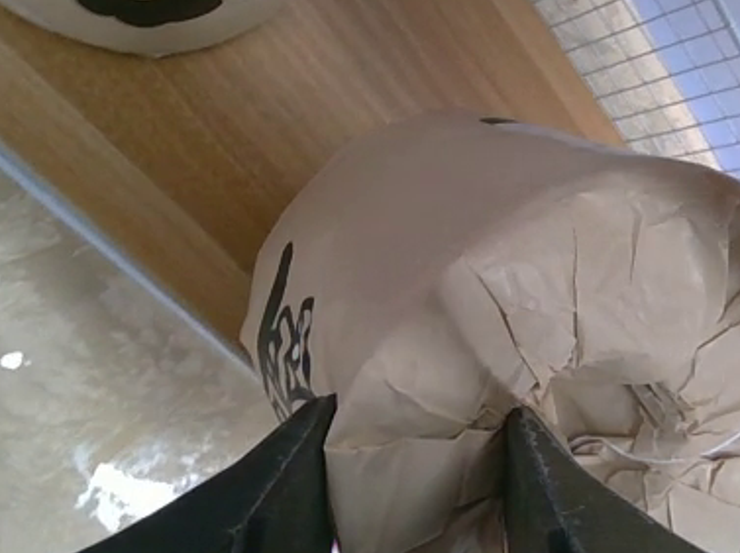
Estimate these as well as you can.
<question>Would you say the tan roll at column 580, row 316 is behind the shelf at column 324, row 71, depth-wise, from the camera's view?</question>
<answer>Nope</answer>
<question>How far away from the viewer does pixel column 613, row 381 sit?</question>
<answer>140 mm.</answer>
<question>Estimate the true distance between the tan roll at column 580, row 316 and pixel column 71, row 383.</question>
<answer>About 158 mm apart.</answer>
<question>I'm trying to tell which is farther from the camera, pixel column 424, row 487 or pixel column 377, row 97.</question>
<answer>Pixel column 377, row 97, it's more distant.</answer>
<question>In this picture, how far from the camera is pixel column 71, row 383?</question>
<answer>About 227 mm.</answer>
